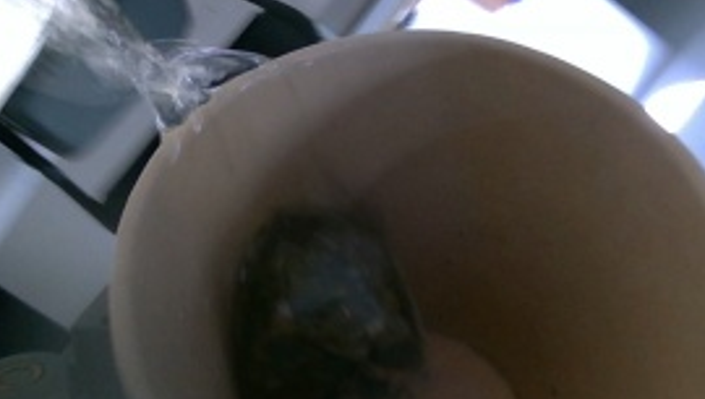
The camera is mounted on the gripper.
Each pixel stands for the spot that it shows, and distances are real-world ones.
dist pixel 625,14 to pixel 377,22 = 0.78m
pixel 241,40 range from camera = 0.92m
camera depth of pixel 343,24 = 1.46m
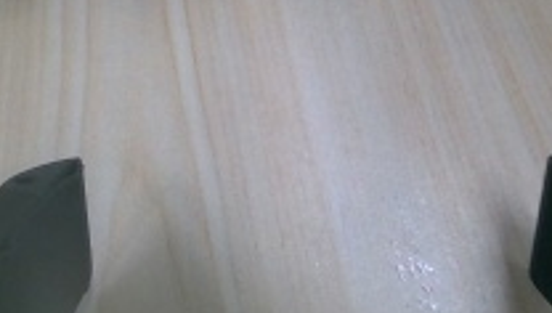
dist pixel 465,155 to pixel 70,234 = 0.08m
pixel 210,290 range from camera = 0.10m
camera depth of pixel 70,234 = 0.08m
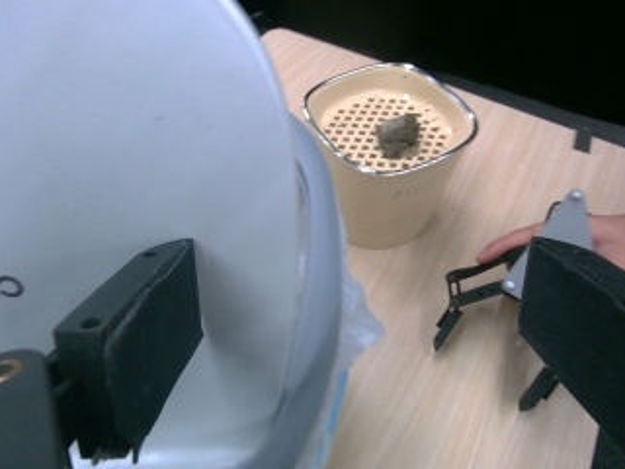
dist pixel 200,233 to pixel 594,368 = 0.08m
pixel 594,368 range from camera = 0.07m
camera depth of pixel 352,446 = 0.35m
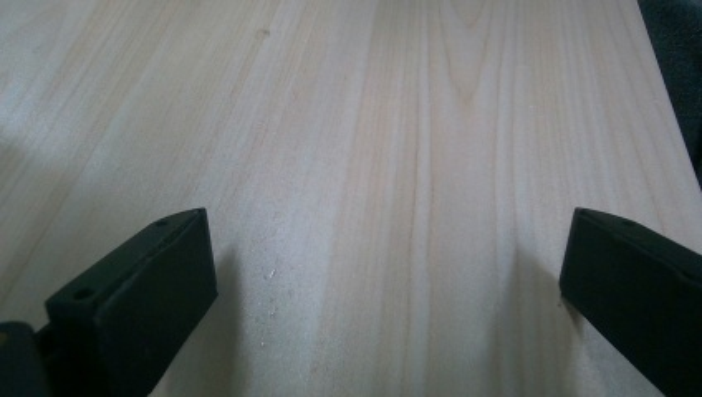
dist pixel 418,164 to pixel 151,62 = 0.11m
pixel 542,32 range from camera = 0.14m
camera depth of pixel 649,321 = 0.06m
